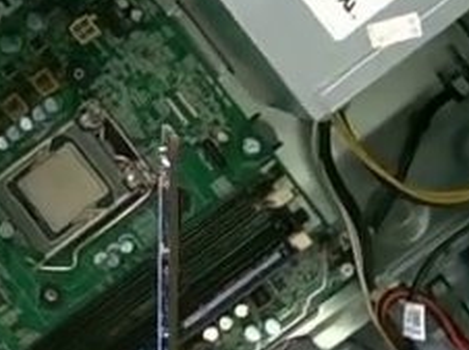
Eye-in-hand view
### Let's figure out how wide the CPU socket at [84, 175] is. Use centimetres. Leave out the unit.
6.6

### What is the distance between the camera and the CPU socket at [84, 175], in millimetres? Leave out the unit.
381

